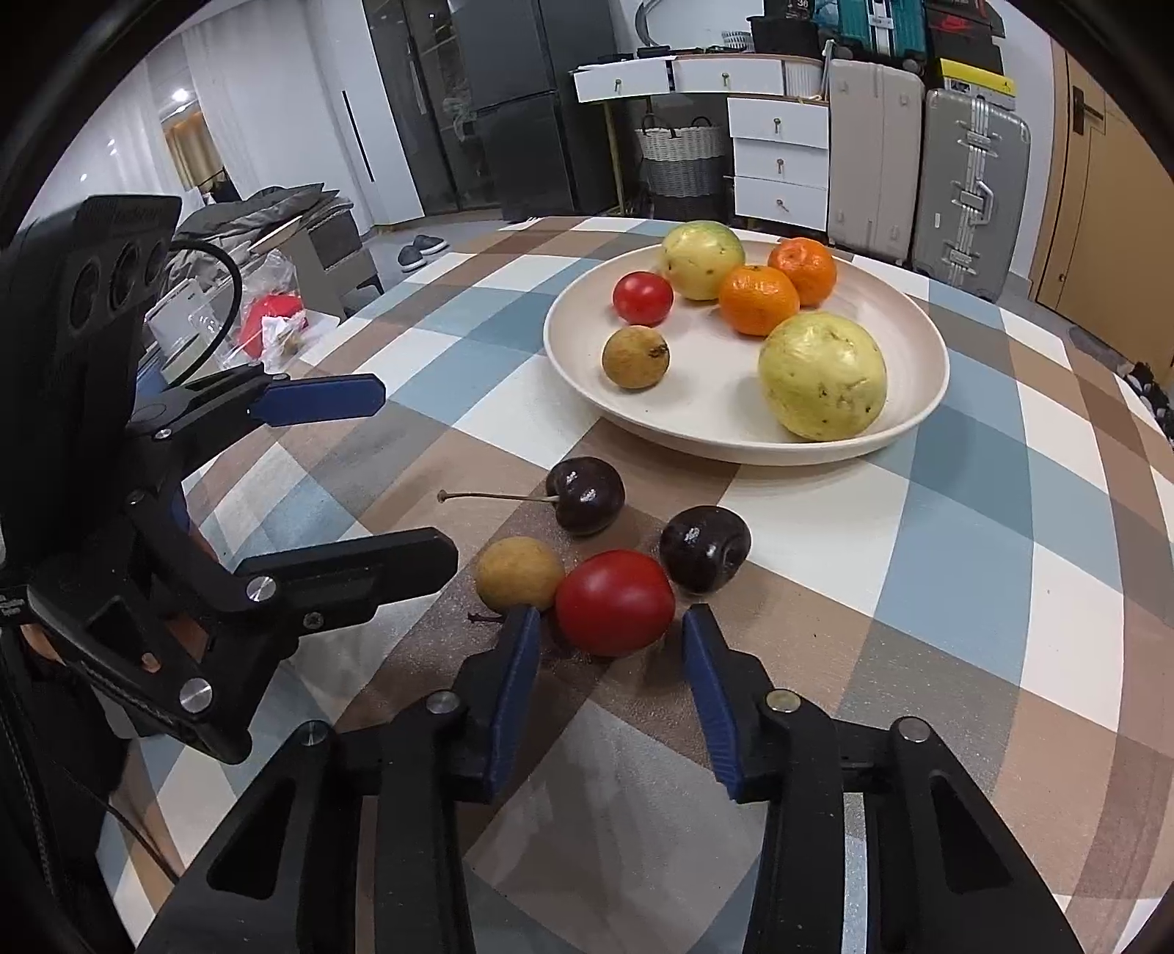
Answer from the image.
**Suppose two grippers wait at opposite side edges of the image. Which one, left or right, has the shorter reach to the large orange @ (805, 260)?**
right

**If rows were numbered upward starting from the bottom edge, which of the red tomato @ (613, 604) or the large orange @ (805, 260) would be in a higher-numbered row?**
the large orange

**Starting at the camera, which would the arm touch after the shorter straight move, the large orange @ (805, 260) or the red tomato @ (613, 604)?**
the red tomato

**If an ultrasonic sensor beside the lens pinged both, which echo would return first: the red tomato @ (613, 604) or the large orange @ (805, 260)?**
the red tomato

